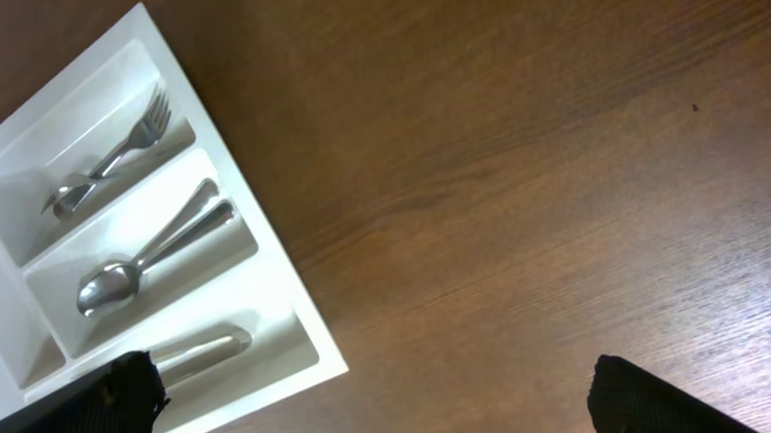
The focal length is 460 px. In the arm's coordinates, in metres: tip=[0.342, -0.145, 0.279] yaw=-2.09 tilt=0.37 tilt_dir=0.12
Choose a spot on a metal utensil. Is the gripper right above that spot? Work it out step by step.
Metal utensil: at (148, 131)
Going straight down, the gripper lands at: (453, 206)
Offset right in the image ≈ -0.279 m
Offset up in the image ≈ 0.063 m
Image right, in the arm's axes = (cos(yaw), sin(yaw)) = (cos(-2.09), sin(-2.09)) = (-0.496, -0.868)
Image up, in the arm's axes = (-sin(yaw), cos(yaw)) = (0.868, -0.496)
Move = offset right × image right + offset up × image up = -0.279 × (-0.496, -0.868) + 0.063 × (0.868, -0.496) = (0.193, 0.211) m
Goal = tip + move = (0.342, -0.145) + (0.193, 0.211) = (0.535, 0.066) m
Length of the move = √(0.193² + 0.211²) = 0.286 m
Lined up (within 0.02 m)? 0.286 ≥ 0.02, so no
